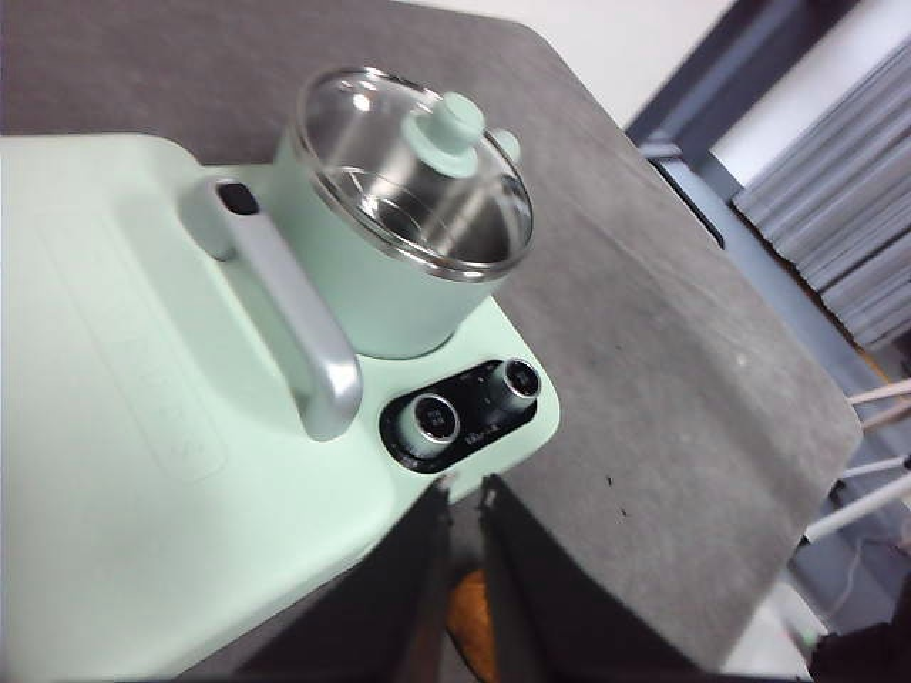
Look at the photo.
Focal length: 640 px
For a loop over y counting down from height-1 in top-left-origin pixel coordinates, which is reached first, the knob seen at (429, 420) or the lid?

the knob

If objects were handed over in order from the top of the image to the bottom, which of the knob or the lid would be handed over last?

the knob

